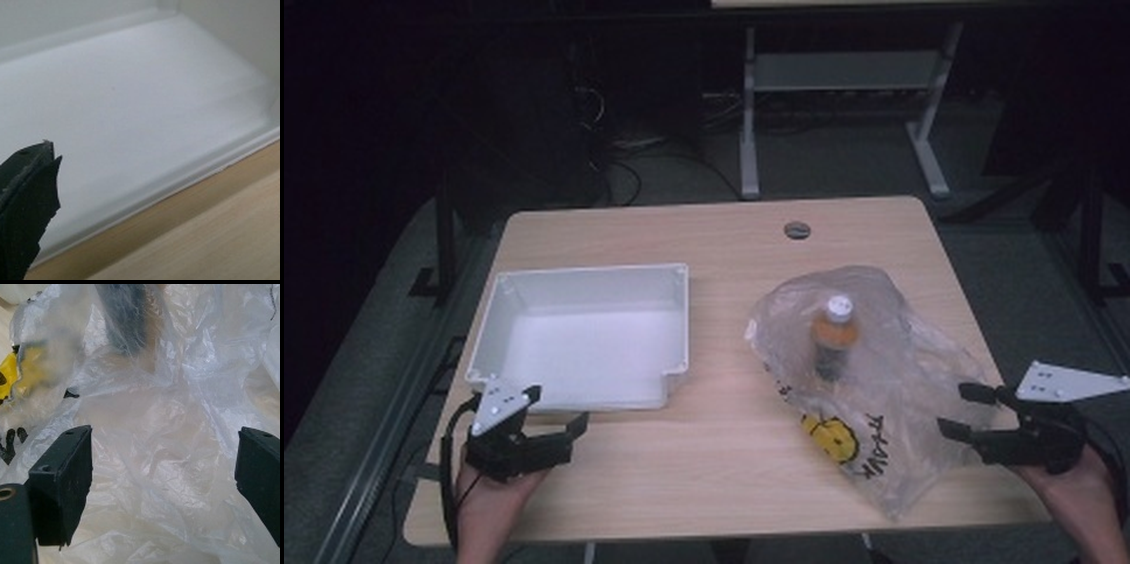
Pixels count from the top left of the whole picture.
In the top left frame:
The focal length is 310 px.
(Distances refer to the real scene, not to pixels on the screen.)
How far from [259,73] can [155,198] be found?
147mm

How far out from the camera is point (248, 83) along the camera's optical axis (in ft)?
0.794

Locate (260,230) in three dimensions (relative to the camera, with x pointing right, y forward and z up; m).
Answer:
(0.067, 0.167, -0.050)

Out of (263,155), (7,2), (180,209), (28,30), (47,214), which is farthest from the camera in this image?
(28,30)

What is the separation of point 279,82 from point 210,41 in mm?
78

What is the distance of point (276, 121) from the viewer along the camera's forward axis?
0.207 m

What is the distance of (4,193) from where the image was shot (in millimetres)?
69

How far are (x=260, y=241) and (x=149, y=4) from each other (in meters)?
0.250

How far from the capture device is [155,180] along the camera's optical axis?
0.183 m

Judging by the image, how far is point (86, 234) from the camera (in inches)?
5.86

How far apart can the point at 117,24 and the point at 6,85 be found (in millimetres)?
122

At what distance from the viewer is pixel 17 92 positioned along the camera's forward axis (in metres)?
0.236

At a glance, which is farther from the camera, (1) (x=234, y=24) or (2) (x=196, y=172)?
(1) (x=234, y=24)

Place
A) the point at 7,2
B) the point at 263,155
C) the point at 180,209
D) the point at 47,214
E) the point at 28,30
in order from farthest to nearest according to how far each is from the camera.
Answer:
1. the point at 28,30
2. the point at 7,2
3. the point at 263,155
4. the point at 180,209
5. the point at 47,214

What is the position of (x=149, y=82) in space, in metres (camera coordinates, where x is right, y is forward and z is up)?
(0.008, 0.244, 0.046)

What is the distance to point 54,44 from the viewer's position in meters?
0.274

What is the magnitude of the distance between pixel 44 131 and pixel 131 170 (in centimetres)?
6.8

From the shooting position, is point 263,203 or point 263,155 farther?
point 263,155

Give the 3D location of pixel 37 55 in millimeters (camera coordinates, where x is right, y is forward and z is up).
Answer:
(-89, 266, 73)

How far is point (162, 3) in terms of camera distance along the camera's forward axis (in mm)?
311

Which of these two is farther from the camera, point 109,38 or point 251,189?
point 109,38

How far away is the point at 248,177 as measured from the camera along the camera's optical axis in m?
0.188

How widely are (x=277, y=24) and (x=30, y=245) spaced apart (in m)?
0.218
